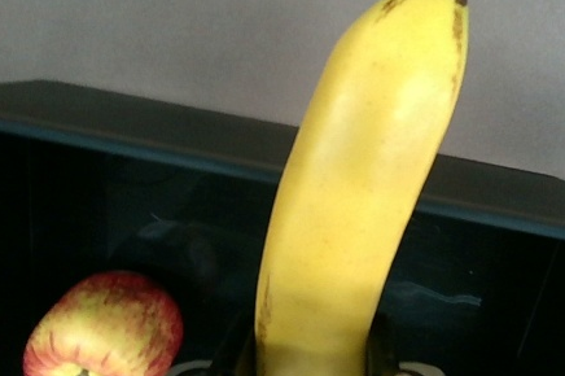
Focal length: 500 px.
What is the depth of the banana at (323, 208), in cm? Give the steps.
True span ~ 3.4 cm
Edges: (277, 196), (403, 231)
Apparent span = sqrt((403 - 277)**2 + (231 - 196)**2) = 131 px
Depth = focal length * true span / apparent span = 500 * 3.4 / 131 = 13.0 cm
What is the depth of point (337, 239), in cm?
12.6
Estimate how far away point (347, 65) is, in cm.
12.3
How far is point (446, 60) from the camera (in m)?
0.121
